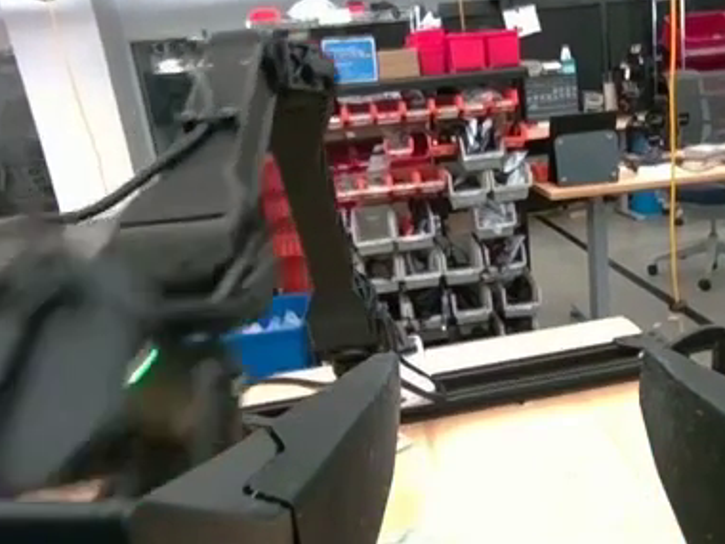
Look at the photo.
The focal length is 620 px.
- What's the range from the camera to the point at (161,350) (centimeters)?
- 23.4 centimeters
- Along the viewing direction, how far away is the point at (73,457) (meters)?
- 0.202 meters
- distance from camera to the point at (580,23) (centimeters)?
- 474.6 centimeters
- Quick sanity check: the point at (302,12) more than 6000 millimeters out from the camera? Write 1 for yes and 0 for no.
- 0
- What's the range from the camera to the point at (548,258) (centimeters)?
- 394.9 centimeters
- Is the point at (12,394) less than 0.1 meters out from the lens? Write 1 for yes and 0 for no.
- 0
